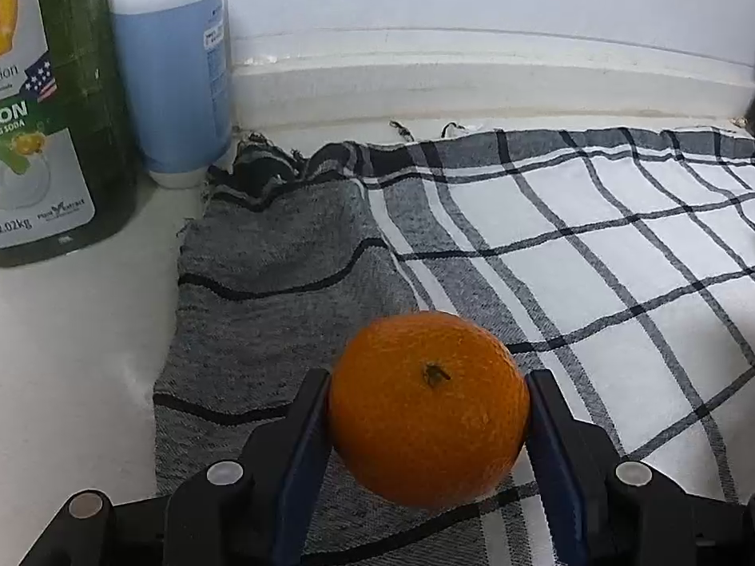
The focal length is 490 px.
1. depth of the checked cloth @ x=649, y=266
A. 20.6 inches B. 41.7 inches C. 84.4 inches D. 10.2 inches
D. 10.2 inches
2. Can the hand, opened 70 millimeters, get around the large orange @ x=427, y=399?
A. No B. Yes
B. Yes
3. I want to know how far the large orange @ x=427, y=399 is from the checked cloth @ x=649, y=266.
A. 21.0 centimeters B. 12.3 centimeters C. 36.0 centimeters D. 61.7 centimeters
A. 21.0 centimeters
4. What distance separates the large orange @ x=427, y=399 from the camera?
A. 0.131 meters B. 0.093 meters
B. 0.093 meters
